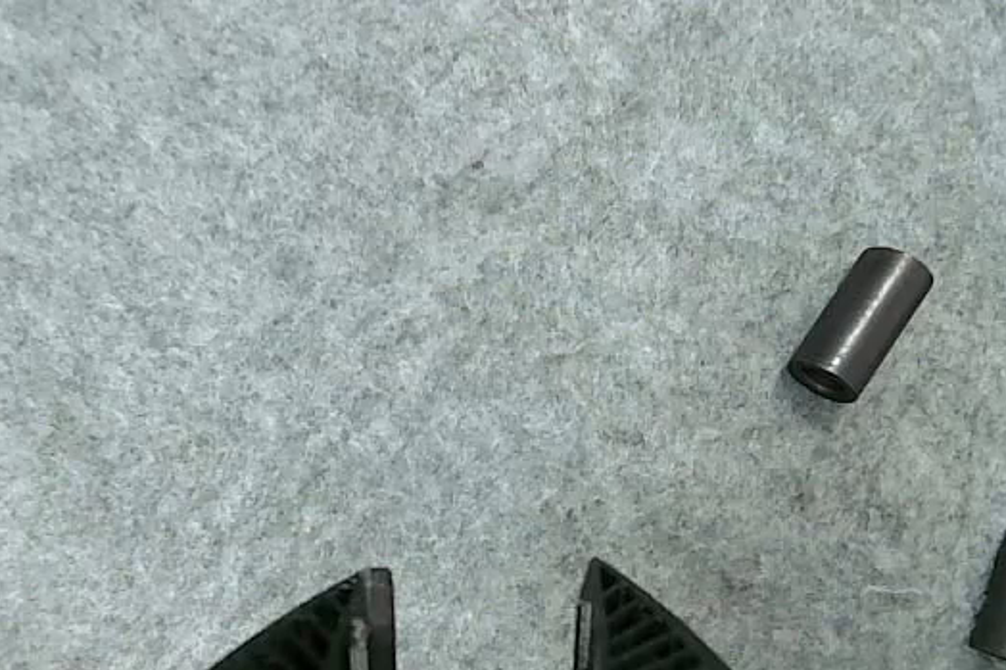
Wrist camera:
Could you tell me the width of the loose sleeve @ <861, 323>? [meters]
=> 0.016
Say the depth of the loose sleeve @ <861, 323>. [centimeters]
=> 18.4
